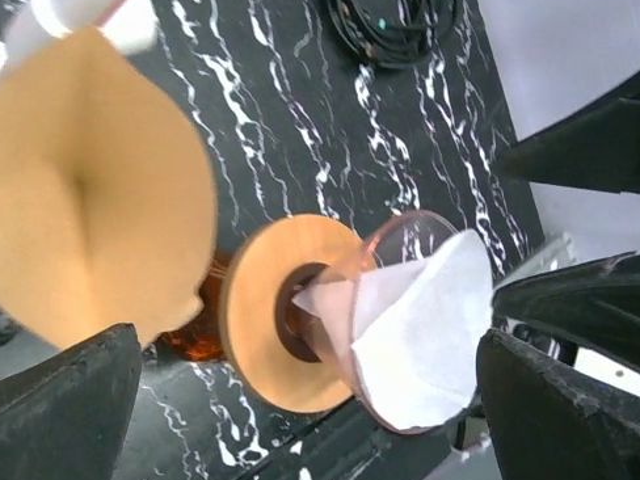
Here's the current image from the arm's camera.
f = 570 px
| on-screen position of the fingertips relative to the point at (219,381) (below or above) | above |
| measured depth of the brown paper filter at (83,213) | 0.278 metres |
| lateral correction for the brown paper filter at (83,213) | left |
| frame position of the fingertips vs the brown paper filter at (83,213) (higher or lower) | lower |
